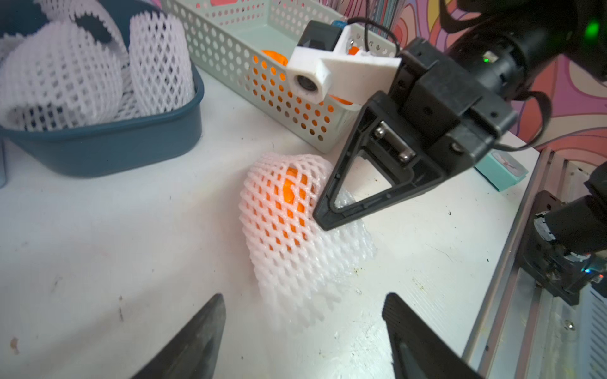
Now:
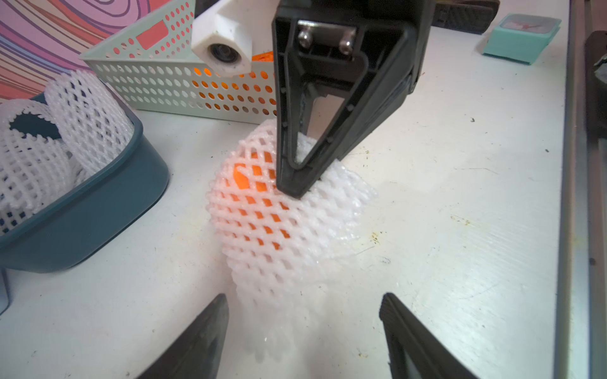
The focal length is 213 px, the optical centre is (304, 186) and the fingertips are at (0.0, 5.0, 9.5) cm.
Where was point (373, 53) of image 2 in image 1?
[417, 172]
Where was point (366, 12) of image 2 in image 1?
[425, 148]
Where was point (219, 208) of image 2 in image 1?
[260, 205]
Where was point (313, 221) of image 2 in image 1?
[330, 252]
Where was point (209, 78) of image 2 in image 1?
[270, 75]
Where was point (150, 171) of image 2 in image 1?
[191, 129]
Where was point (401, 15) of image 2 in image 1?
[444, 166]
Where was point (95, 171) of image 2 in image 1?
[149, 109]
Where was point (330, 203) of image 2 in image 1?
[346, 245]
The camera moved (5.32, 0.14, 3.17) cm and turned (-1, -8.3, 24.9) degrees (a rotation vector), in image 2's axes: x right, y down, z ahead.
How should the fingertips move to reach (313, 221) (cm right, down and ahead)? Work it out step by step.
Same point in image 1: (330, 252)
Lens distortion: small
With the camera's turn undone = (330, 252) rotated by (1, 8.3, -24.9) degrees = (387, 226)
Parallax in x = 387 - 313 = 74 px
Pixels from centre = 387 - 304 = 83 px
Depth = (focal length * move right - pixels from centre * move ahead) / parallax = (213 * 5.32 - 83 * 3.17) / 74 = (1133.16 - 263.11) / 74 = 870.05 / 74 = 11.8 cm
Right of the camera = (x - centre x) * depth / focal length = (313 - 304) * 11.8 / 213 = 0.5 cm
Down from the camera = (y - centre y) * depth / focal length = (221 - 186) * 11.8 / 213 = 1.9 cm
From the fingertips = (right, down, depth) - fingertips = (0.5, 1.9, 11.8) - (0.0, 5.0, 9.5) = (0.5, -3.1, 2.3) cm
Would the fingertips close on that exact spot? no
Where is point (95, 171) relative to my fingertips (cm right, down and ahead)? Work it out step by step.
Same point in image 1: (149, 109)
Lens distortion: small
With the camera's turn undone = (149, 109) rotated by (1, 8.3, -24.9) degrees = (174, 172)
Parallax in x = 174 - 95 = 79 px
Pixels from centre = 174 - 304 = -130 px
Depth = (focal length * move right - pixels from centre * move ahead) / parallax = (213 * 5.32 - (-130) * 3.17) / 79 = (1133.16 - (-412.1)) / 79 = 1545.26 / 79 = 19.6 cm
Right of the camera: about -19.4 cm
Down from the camera: about -1.3 cm
From the fingertips = (right, down, depth) - fingertips = (-19.4, -1.3, 19.6) - (0.0, 5.0, 9.5) = (-19.4, -6.3, 10.1) cm
Would the fingertips close on that exact spot? no
